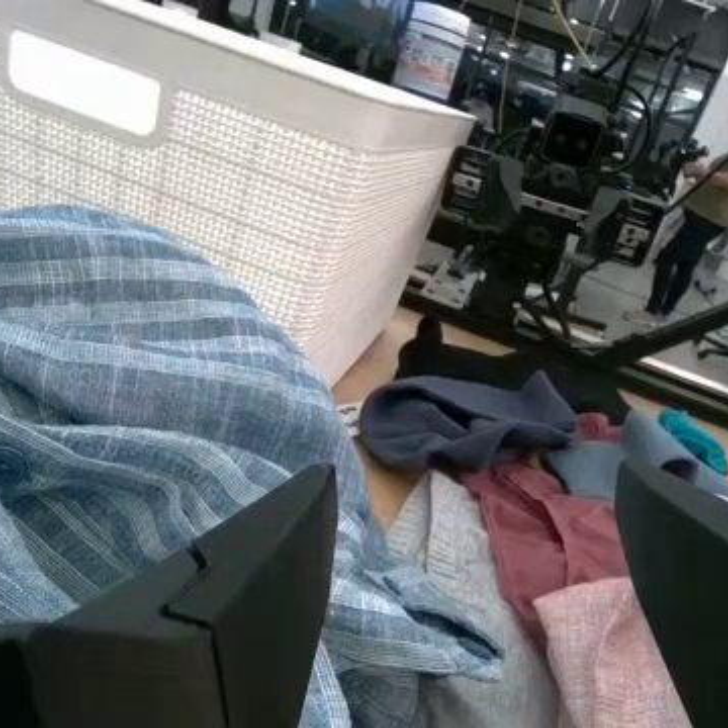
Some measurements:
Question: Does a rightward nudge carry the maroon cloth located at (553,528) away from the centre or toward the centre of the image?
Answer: away from the centre

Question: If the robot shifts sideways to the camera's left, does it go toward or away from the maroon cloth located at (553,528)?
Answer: away from

